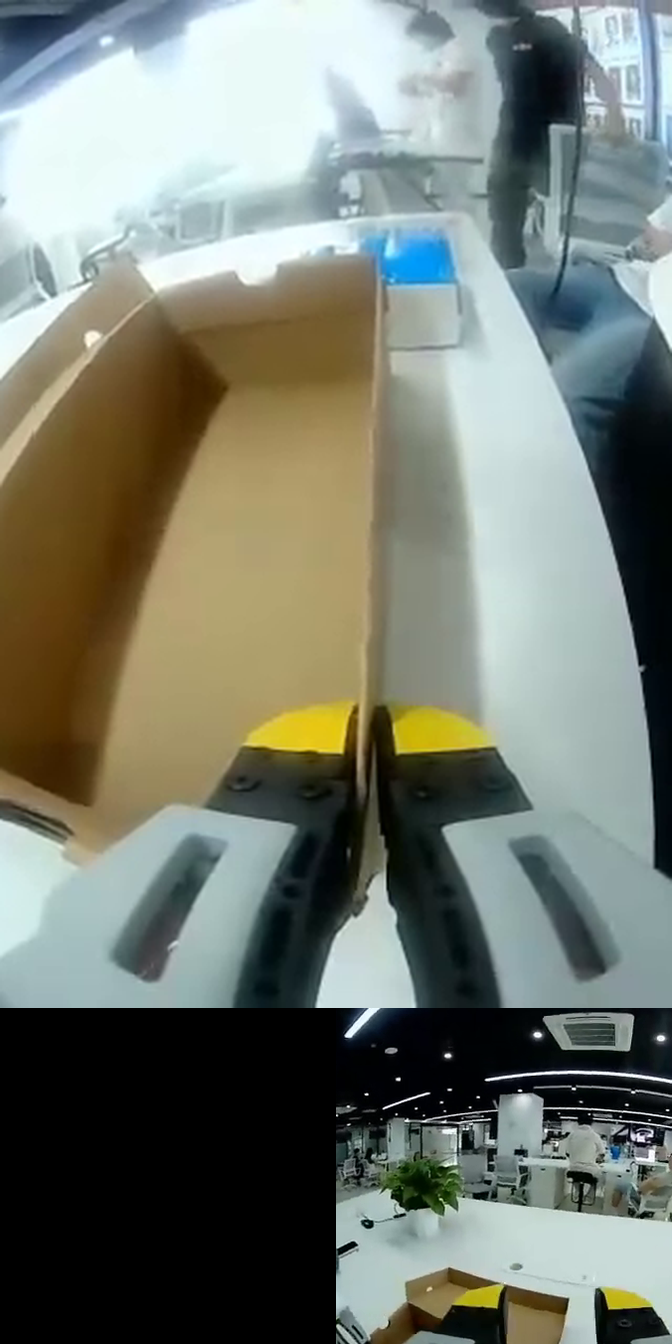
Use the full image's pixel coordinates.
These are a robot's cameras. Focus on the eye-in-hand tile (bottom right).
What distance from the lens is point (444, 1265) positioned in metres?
0.614

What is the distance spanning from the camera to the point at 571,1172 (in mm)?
2607

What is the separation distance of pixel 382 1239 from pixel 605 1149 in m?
2.593

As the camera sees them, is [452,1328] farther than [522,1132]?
No

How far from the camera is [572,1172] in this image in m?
2.600

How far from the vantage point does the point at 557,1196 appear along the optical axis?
10.811ft

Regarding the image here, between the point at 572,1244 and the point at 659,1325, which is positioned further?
the point at 572,1244

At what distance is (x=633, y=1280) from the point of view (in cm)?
46.3

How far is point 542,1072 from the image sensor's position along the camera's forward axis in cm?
373.5

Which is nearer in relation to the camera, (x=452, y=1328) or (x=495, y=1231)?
(x=452, y=1328)

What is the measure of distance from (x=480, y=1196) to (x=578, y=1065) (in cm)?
290.4

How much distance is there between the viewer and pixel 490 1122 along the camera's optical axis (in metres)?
5.721

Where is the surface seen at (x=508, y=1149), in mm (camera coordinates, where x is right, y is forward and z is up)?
(110, 5538, 696)

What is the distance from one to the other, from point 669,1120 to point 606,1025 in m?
4.123

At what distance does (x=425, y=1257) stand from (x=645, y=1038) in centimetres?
325.3

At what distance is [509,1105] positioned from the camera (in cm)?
543.3

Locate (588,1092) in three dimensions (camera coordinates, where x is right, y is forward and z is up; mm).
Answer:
(2064, 4816, 2200)
